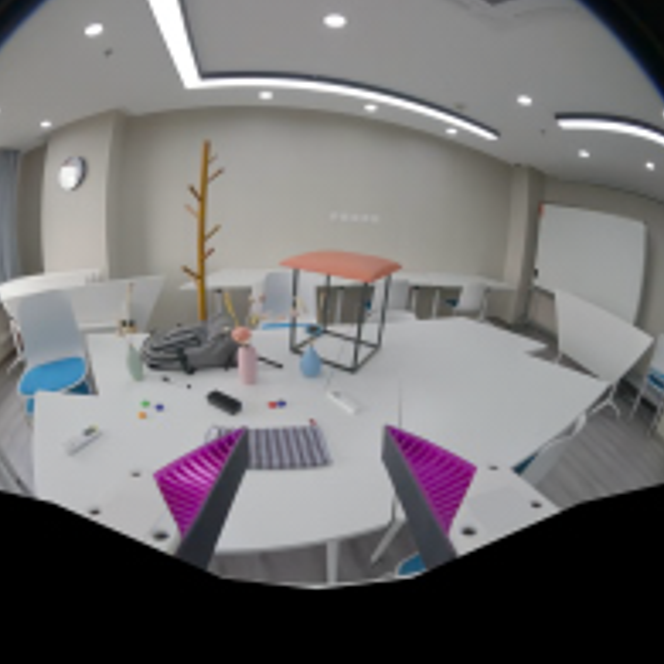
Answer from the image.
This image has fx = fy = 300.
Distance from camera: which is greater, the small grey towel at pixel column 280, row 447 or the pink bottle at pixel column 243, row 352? The pink bottle.
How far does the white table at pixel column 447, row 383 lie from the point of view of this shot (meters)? Approx. 1.262 meters.
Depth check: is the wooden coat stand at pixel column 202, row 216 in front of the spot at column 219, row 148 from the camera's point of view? Yep.
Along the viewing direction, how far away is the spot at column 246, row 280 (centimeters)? Approx. 271.4 centimeters.
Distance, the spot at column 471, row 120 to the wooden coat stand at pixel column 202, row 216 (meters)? Approx. 2.649 meters.
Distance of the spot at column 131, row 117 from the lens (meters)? Approx. 1.966 meters.
